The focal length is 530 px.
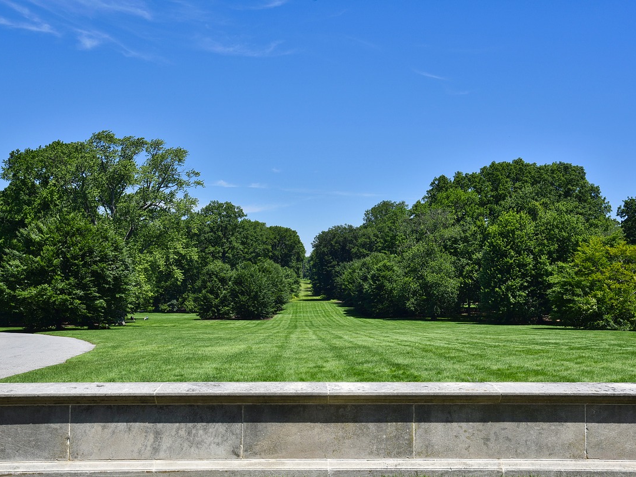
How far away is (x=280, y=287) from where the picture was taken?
71106mm

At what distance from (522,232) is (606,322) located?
14.8 metres

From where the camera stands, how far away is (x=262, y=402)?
511 centimetres

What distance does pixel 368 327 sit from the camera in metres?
40.1

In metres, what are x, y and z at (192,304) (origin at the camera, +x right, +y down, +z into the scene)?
(-16.31, 8.53, 68.58)

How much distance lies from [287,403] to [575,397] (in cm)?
279

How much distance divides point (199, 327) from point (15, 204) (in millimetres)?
18940

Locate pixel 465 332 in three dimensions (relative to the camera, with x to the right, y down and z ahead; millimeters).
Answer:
(7840, 4974, 28430)

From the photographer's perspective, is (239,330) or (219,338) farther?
(239,330)

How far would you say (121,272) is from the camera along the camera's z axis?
31042 millimetres

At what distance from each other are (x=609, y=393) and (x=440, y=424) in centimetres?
165

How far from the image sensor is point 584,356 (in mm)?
13122

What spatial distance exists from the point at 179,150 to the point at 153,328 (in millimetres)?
16810

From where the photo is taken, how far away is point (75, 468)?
5.06 metres

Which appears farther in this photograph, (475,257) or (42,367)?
(475,257)

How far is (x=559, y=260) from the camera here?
44534mm

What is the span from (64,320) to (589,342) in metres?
28.1

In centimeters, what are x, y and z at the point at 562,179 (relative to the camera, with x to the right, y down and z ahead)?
(2884, -695, 6345)

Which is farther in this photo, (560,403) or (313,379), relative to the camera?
(313,379)

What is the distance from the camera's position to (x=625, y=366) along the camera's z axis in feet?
36.6

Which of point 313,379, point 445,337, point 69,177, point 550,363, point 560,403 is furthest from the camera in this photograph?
point 69,177

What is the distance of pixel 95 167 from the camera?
41404 millimetres

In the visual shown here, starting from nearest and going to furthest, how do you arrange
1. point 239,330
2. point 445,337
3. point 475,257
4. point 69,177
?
point 445,337
point 239,330
point 69,177
point 475,257
